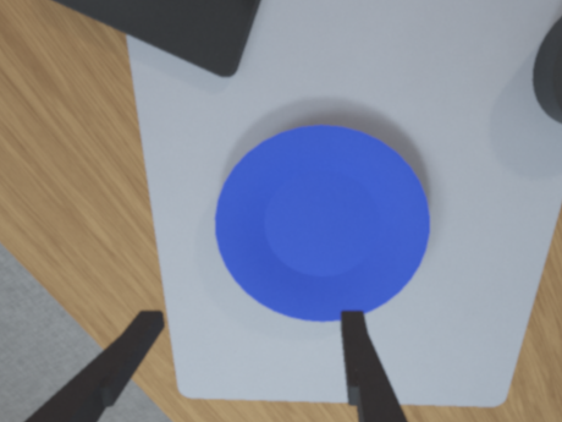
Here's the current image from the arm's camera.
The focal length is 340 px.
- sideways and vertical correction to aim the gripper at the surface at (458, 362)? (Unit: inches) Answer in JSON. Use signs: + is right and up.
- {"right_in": 6.6, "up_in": -7.3}
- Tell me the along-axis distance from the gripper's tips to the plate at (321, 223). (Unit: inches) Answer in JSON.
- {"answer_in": 6.7}
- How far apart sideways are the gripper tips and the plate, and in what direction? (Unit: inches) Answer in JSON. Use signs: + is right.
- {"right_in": 1.1}
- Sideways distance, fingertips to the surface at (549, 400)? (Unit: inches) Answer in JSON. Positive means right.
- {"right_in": 10.7}
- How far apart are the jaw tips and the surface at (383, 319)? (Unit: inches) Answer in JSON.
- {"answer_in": 9.4}
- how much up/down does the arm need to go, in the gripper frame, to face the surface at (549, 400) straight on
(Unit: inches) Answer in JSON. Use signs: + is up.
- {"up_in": -9.4}
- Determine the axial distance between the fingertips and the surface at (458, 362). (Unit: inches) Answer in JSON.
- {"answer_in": 7.1}
